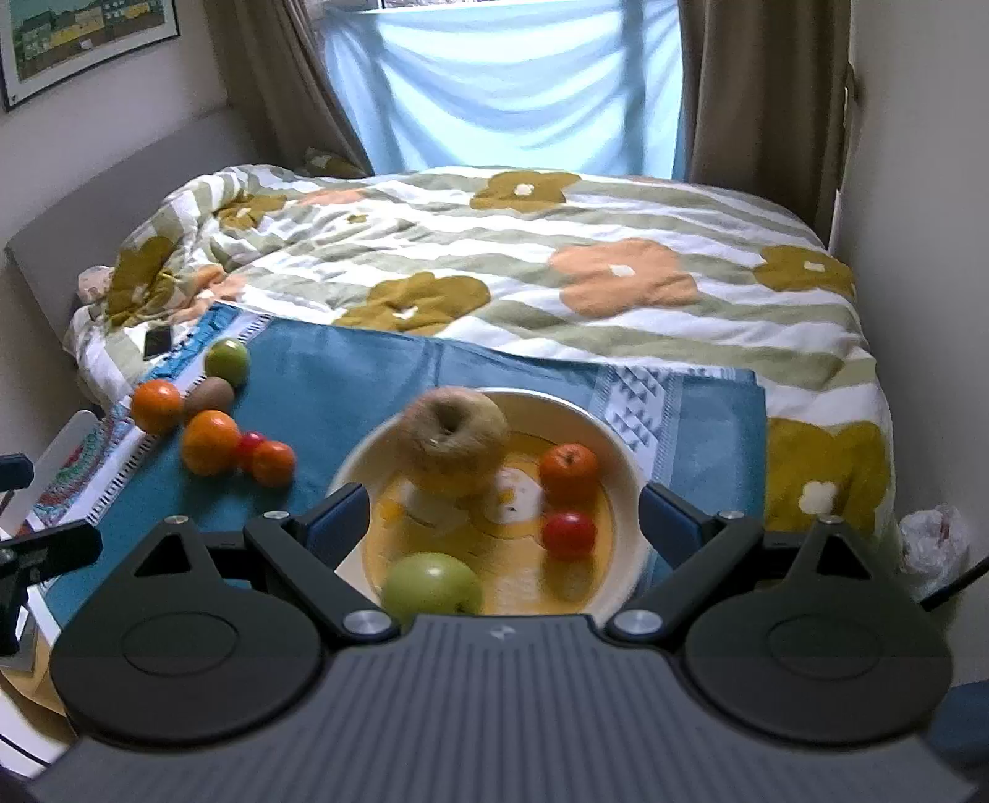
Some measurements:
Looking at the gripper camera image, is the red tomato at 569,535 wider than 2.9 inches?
Nope.

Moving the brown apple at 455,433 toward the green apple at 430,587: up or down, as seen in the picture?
down

